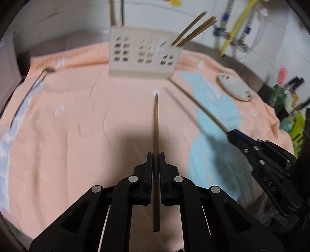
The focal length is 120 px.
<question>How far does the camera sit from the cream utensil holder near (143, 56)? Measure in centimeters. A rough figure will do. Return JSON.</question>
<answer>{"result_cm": 27}</answer>
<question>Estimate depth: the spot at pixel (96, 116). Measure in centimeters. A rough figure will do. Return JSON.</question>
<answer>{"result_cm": 20}</answer>
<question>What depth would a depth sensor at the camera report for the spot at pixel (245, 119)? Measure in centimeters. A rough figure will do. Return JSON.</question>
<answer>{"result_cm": 31}</answer>
